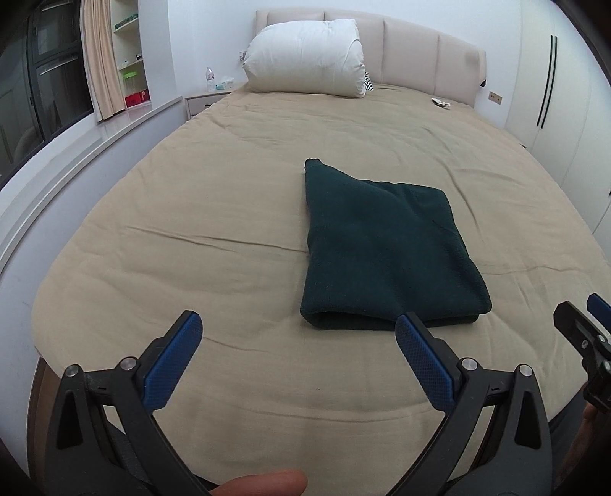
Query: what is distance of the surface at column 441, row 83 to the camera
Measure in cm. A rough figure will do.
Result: 122 centimetres
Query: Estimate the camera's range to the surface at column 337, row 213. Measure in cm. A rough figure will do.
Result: 28 centimetres
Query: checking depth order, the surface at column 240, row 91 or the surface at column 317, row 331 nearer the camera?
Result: the surface at column 317, row 331
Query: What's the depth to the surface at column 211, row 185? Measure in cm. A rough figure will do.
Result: 35 centimetres
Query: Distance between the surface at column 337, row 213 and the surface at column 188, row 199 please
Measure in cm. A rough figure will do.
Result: 22 centimetres
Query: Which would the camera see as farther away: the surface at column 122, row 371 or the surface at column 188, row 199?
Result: the surface at column 188, row 199
